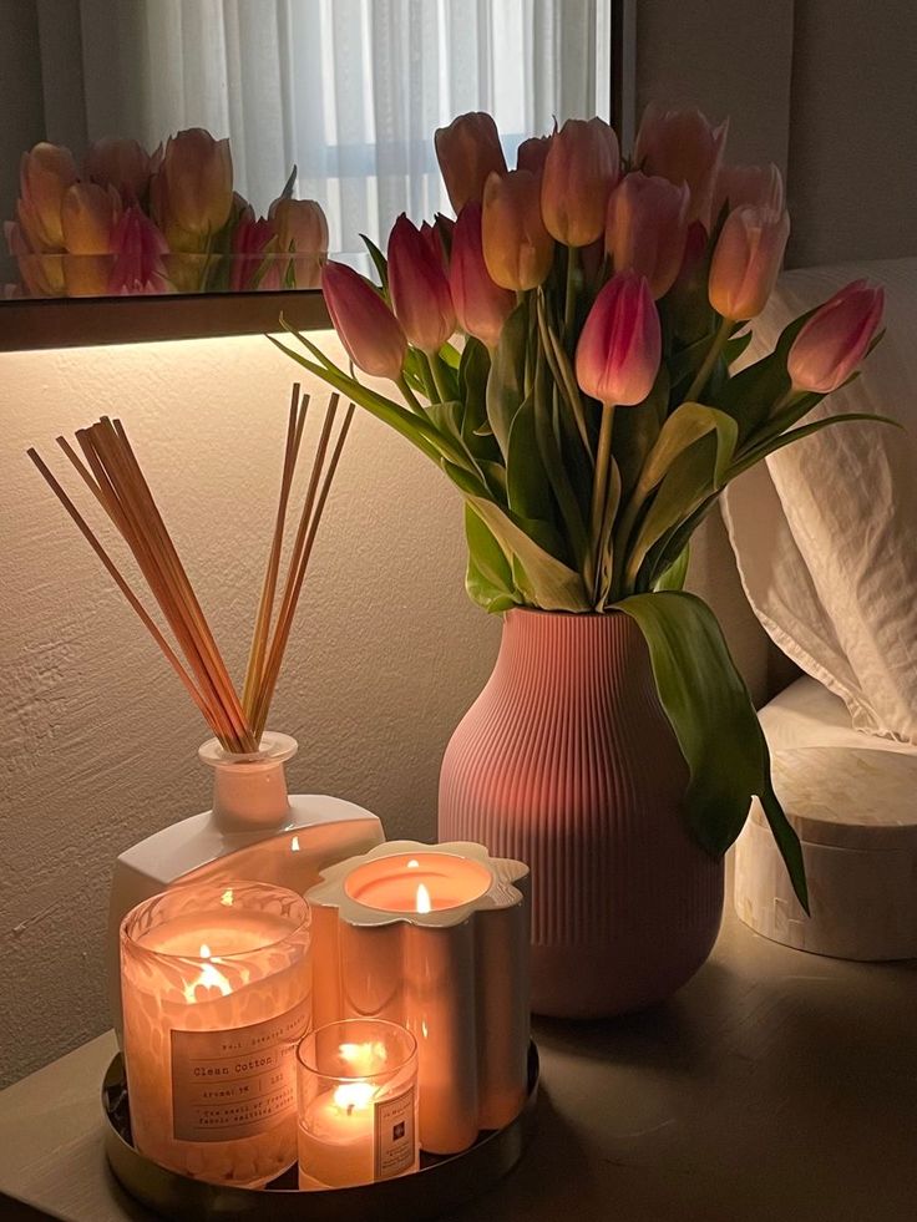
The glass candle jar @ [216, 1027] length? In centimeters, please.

12.5

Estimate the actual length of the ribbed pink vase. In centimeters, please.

19.6

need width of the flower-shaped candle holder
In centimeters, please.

9.8

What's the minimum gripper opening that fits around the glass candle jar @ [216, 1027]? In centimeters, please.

7.6

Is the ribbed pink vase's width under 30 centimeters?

yes

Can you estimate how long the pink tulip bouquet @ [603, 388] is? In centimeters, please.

39.4

